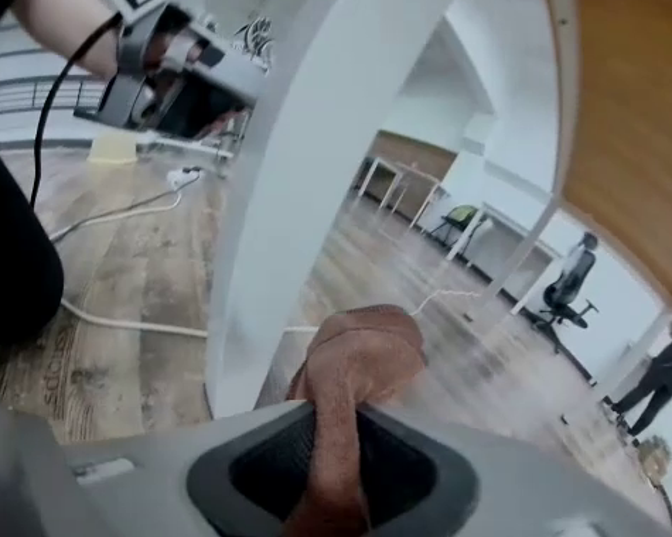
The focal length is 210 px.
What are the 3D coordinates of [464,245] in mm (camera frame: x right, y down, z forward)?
(1945, -391, 2960)

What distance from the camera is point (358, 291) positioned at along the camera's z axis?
0.641 meters

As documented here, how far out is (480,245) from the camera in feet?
9.154

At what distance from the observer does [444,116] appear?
310.3cm

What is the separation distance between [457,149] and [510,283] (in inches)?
87.94

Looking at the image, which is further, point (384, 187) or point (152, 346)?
point (384, 187)

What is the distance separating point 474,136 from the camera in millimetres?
2564

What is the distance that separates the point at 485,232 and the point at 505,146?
131.5 centimetres

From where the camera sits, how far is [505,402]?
1.550ft

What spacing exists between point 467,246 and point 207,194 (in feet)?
10.805

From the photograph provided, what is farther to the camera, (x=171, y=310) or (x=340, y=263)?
(x=340, y=263)

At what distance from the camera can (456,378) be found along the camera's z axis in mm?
479

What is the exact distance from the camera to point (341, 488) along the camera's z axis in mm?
65

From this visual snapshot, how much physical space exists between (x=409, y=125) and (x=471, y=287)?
139.81 inches

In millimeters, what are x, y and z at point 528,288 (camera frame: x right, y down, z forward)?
(2535, 199, 2231)

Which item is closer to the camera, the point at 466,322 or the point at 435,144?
the point at 466,322

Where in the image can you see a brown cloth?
[355, 355]

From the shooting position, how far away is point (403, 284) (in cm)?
88.1
